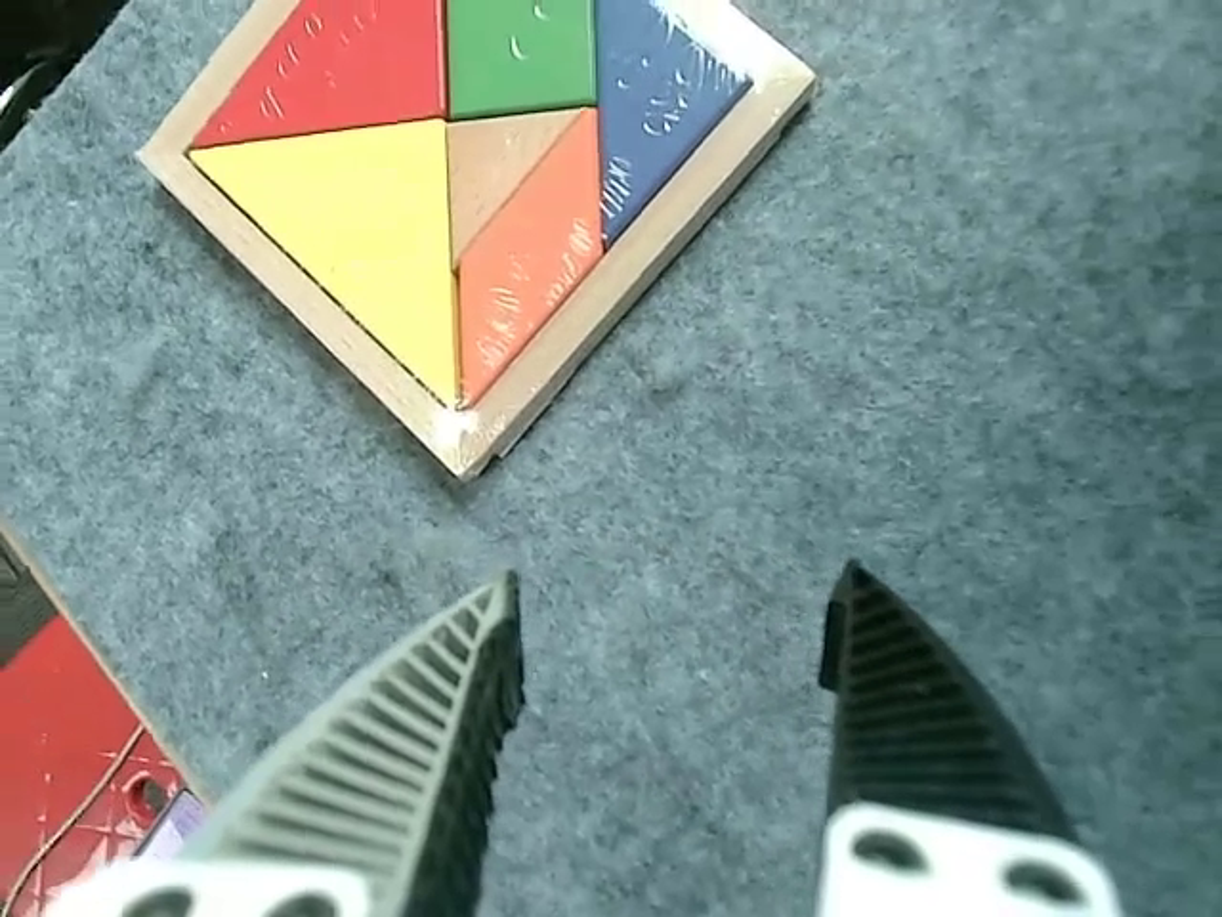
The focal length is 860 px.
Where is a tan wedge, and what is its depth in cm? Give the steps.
Position in the image: (506, 165)
Endpoints: (447, 128), (516, 186)
Span in pixels = √((516 - 447)² + (186 - 128)²) = 90 px
Real span ≈ 2.4 cm
Depth = focal length × real span / span in pixels = 860 × 2.4 / 90 = 22.9 cm
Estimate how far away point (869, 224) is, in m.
0.210
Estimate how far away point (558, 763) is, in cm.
21.7
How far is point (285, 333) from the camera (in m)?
0.242
